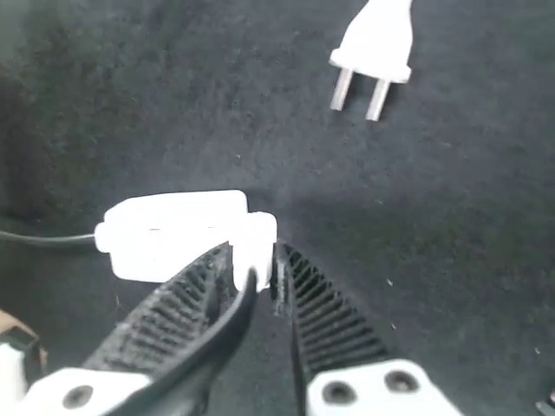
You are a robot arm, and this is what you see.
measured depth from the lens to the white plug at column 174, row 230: 136 mm.
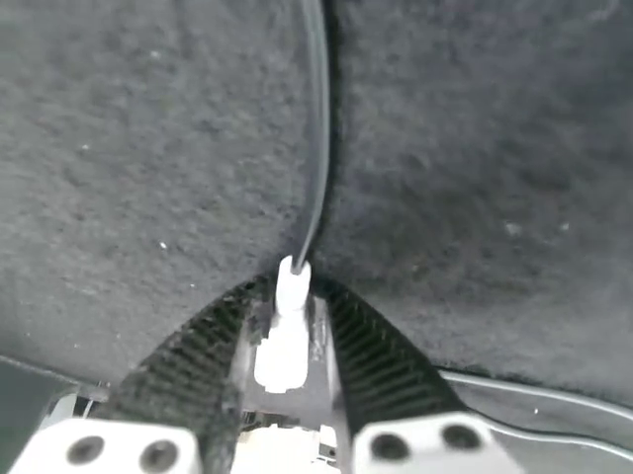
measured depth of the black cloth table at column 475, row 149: 72 mm.
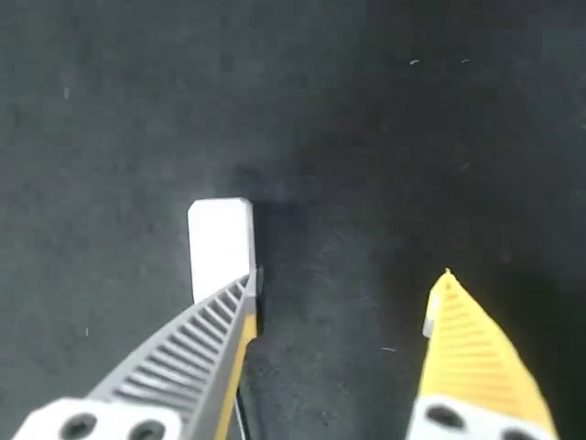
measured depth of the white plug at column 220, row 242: 159 mm.
